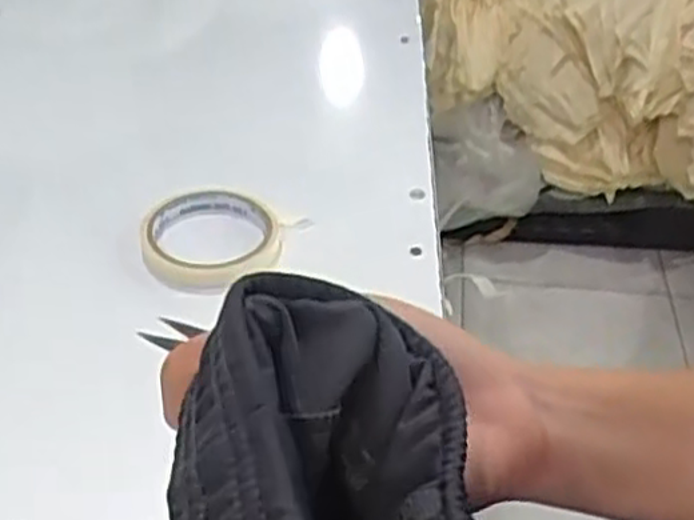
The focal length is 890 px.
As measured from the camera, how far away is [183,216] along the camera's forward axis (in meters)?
0.623

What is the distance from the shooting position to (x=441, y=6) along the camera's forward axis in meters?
1.780

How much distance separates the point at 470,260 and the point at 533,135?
0.902 feet

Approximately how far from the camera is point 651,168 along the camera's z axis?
5.585ft

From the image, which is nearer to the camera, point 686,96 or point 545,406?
point 545,406

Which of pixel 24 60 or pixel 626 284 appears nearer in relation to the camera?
pixel 24 60

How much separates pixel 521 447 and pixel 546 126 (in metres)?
1.483

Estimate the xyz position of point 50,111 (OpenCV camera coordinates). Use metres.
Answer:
(-0.383, -0.192, 1.163)

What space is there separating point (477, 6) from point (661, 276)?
0.682 m

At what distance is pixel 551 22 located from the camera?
1753 mm

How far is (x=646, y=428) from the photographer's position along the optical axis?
1.039 feet

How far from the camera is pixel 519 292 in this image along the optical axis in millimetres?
1686

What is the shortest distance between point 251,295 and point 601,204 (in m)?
1.610

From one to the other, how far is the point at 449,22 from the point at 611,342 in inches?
28.15

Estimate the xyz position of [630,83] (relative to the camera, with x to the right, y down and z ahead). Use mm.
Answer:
(492, -307, 1535)

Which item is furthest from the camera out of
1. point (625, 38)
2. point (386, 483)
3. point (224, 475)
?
point (625, 38)

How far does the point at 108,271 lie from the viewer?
4.809 feet

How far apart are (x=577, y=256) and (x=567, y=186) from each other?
169 millimetres

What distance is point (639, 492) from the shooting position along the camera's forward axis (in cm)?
31.1

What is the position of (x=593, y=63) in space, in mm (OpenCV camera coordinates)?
(458, -366, 1646)

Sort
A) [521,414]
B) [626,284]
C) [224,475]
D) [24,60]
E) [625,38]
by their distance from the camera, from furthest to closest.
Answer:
[626,284]
[625,38]
[24,60]
[521,414]
[224,475]

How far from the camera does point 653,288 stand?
175.2 centimetres

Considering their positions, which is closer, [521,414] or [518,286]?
[521,414]
